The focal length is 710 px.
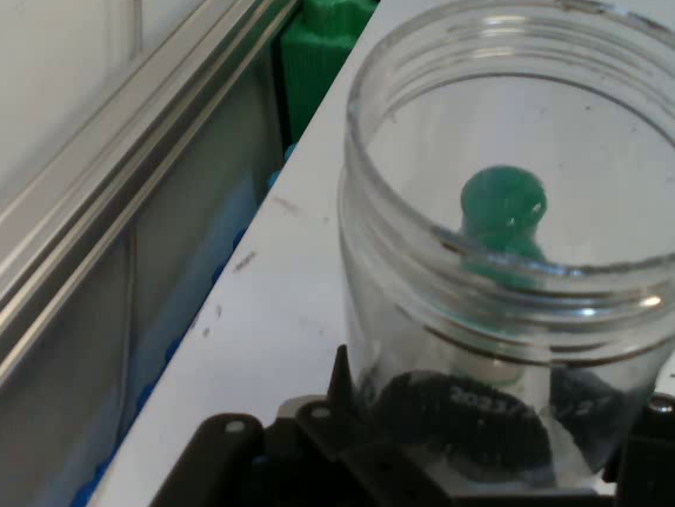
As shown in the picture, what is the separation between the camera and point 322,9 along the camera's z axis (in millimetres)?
760

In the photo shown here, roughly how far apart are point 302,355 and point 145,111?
0.275 m

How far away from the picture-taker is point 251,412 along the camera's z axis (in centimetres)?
35.3

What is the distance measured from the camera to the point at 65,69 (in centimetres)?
56.1

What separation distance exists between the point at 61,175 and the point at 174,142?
0.106 metres

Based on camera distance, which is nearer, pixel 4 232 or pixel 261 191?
pixel 4 232

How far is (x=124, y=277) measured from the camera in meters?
0.683

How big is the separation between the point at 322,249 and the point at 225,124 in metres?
0.446

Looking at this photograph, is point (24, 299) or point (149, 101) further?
point (149, 101)

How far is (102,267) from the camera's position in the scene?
2.094ft

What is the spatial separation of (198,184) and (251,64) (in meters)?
0.162

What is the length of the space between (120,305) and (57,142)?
191mm

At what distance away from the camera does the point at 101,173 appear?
502 mm

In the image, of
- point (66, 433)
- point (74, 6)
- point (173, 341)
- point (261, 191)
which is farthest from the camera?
point (261, 191)

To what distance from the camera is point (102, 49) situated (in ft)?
1.968

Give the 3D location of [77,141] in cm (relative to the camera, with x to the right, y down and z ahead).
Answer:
(-19.3, -8.3, 52.8)

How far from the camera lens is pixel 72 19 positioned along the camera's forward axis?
0.558 m

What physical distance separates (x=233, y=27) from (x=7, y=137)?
230 mm

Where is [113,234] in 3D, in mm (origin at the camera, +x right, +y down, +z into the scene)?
(-162, -14, 516)

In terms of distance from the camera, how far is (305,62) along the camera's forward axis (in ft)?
2.613

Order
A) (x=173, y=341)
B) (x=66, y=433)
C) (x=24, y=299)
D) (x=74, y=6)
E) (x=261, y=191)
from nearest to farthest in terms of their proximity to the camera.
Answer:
(x=24, y=299) → (x=74, y=6) → (x=66, y=433) → (x=173, y=341) → (x=261, y=191)

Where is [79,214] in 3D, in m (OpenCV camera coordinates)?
(-0.174, -0.026, 0.481)

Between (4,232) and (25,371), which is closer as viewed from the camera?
(4,232)
